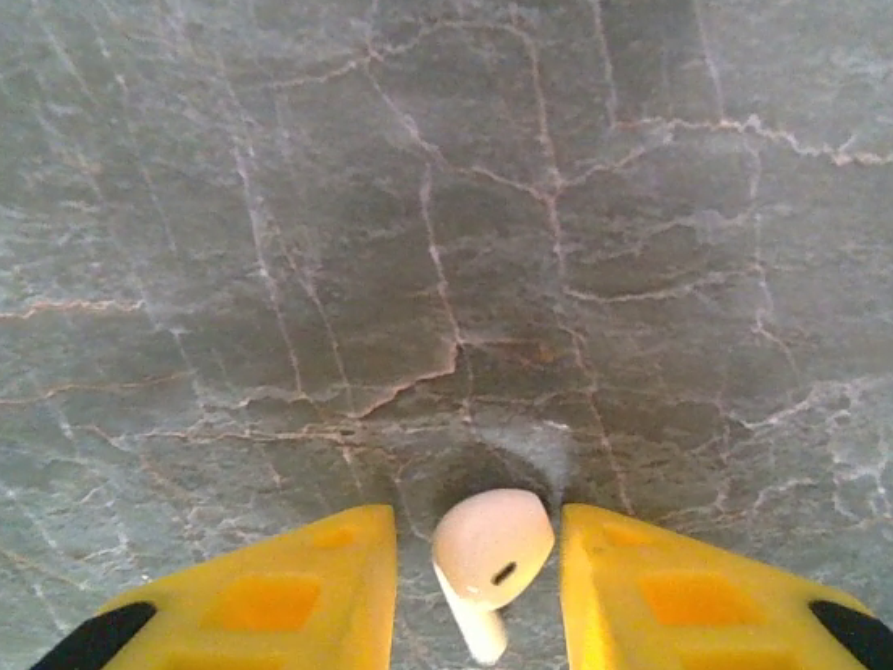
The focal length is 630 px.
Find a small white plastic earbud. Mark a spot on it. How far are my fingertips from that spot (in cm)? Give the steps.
Where the fingertips would meet: at (478, 533), depth: about 9.3 cm
Small white plastic earbud: at (495, 539), depth: about 8.7 cm
Forward = object depth - fingertip depth = 8.7 - 9.3 = -0.6 cm
Right of the fingertips: about 0.2 cm
Down from the fingertips: about -0.2 cm
Total distance = sqrt(forward^2 + right^2 + down^2) = sqrt((-0.6)^2 + 0.2^2 + (-0.2)^2) = 0.7 cm
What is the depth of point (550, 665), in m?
0.106
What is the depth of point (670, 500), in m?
0.088
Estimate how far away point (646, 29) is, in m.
0.063
